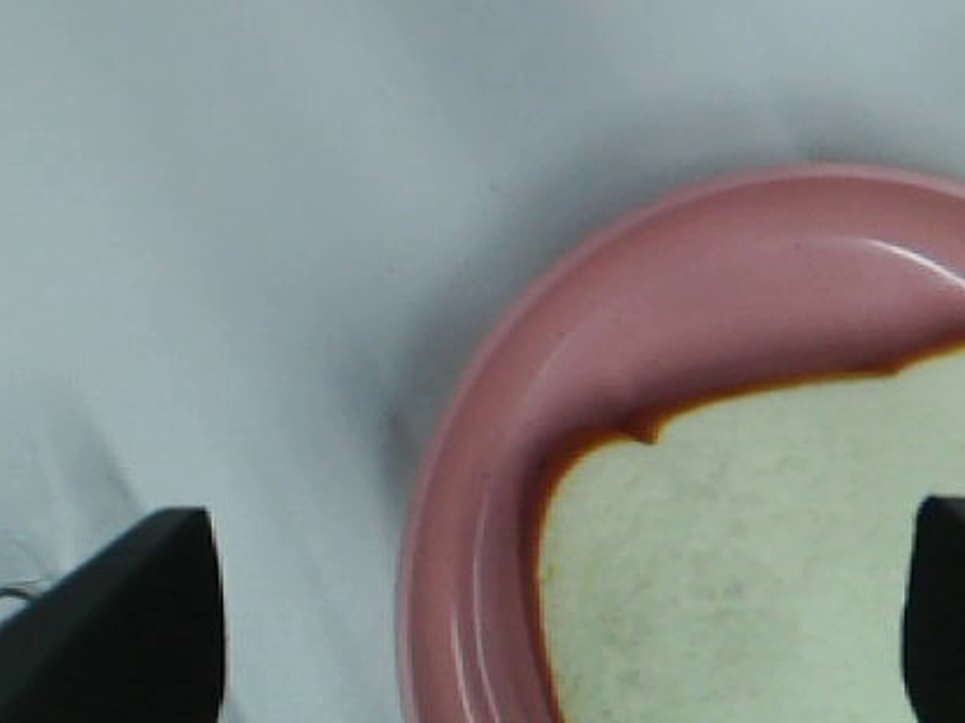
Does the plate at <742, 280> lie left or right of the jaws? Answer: right
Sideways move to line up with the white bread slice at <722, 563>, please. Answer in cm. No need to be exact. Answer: right: 4
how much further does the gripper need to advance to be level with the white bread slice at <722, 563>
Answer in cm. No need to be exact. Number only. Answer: 12
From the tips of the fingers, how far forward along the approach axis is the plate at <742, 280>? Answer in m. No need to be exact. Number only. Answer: 0.17
